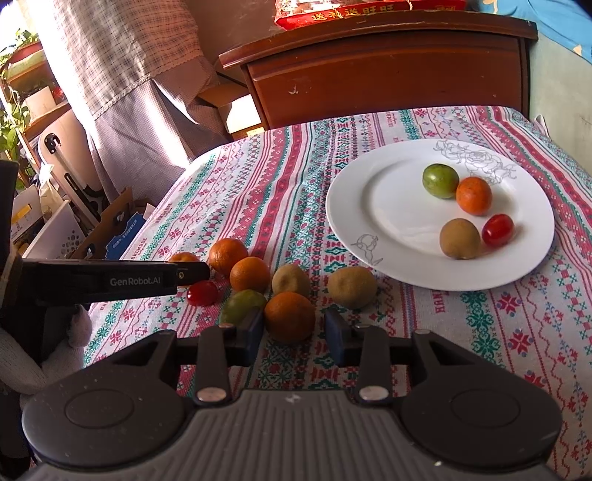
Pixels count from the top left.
From the camera, how far is pixel <226, 253>? Reply in plain English.
The camera is separated from pixel <226, 253> by 21.8 cm.

Find the distance between pixel <106, 86> and the camera. Reply in plain English.
Relative to the camera, pixel <106, 86> sits at a depth of 42.1 cm.

For this photo, is pixel <458, 90> or pixel <365, 200> closer to the camera? Reply in plain English.
Of pixel <365, 200> and pixel <458, 90>, the one nearer the lens is pixel <365, 200>.

From where this photo was taken, how far away is pixel <332, 261>? Reply in plain English.
Relative to the camera, pixel <332, 261> sits at a depth of 20.5 cm.

